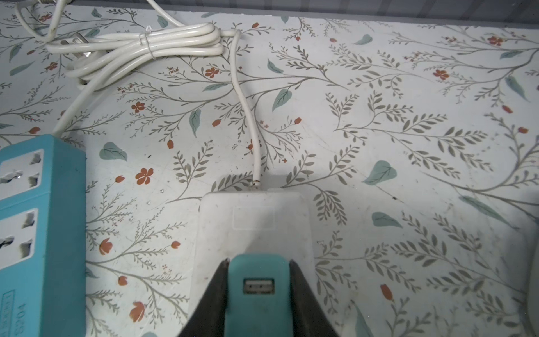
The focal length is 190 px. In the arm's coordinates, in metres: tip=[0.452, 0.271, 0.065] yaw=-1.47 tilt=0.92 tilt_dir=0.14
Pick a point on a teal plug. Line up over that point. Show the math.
Teal plug: pixel (258, 294)
Spot straight below the gripper: (257, 272)
Offset right in the image ≈ 0.002 m
Offset up in the image ≈ -0.006 m
Image right, in the arm's axes = (cos(yaw), sin(yaw)) = (cos(-1.47), sin(-1.47)) = (0.101, -0.995)
Image up, in the arm's axes = (-sin(yaw), cos(yaw)) = (0.995, 0.101)
Move = offset right × image right + offset up × image up = 0.002 × (0.101, -0.995) + (-0.006) × (0.995, 0.101) = (-0.006, -0.003) m
Goal = tip + move = (0.452, 0.271) + (-0.006, -0.003) = (0.446, 0.268) m
Length of the move = √((-0.006)² + (-0.003)²) = 0.007 m
Lined up before the move (within 0.02 m)? 0.007 < 0.02, so yes
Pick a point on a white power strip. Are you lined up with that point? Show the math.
White power strip: pixel (253, 227)
Spot straight below the gripper: (257, 272)
Offset right in the image ≈ -0.004 m
Offset up in the image ≈ 0.023 m
Image right, in the arm's axes = (cos(yaw), sin(yaw)) = (cos(-1.47), sin(-1.47)) = (0.101, -0.995)
Image up, in the arm's axes = (-sin(yaw), cos(yaw)) = (0.995, 0.101)
Move = offset right × image right + offset up × image up = -0.004 × (0.101, -0.995) + 0.023 × (0.995, 0.101) = (0.022, 0.006) m
Goal = tip + move = (0.452, 0.271) + (0.022, 0.006) = (0.474, 0.277) m
Length of the move = √(0.022² + 0.006²) = 0.023 m
Lined up (within 0.02 m)? 0.023 ≥ 0.02, so no
